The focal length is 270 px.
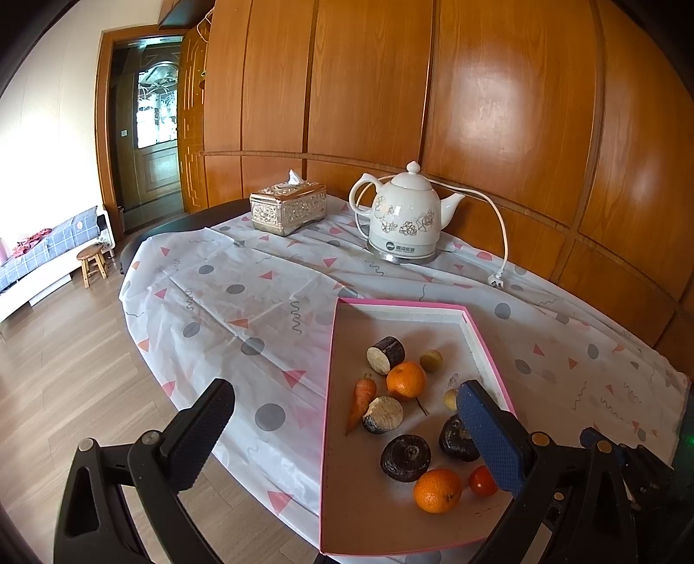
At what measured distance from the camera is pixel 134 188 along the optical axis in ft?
8.703

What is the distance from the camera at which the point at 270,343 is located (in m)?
0.318

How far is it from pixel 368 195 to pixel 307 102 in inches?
14.44

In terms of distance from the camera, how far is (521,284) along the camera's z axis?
0.485 metres

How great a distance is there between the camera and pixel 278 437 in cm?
22.2

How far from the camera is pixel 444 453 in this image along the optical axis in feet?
0.689

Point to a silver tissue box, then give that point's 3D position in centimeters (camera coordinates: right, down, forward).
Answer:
(287, 208), at (-12.9, -20.9, 56.7)

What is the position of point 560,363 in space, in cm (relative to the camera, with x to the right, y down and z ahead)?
(34.5, 9.9, 31.4)

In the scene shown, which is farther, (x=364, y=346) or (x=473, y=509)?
(x=364, y=346)

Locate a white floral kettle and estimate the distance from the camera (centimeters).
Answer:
(404, 219), 46.9 centimeters

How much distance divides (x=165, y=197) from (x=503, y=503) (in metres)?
4.213

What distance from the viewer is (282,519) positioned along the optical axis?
176mm

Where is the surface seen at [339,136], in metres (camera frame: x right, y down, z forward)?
(-0.014, -0.460, 0.642)

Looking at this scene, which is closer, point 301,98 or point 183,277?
point 183,277

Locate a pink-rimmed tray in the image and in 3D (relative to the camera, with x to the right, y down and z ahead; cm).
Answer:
(469, 326), at (17.0, 3.3, 33.6)

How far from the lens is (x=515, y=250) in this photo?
19.80 inches

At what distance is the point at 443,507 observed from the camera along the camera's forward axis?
5.80 inches

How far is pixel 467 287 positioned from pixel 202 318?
1.368 ft

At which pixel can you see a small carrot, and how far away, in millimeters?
(361,397), 245 millimeters

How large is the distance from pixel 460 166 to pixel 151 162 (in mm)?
4132

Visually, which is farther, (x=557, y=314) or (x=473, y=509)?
(x=557, y=314)

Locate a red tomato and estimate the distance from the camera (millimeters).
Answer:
(482, 480), 165 millimeters
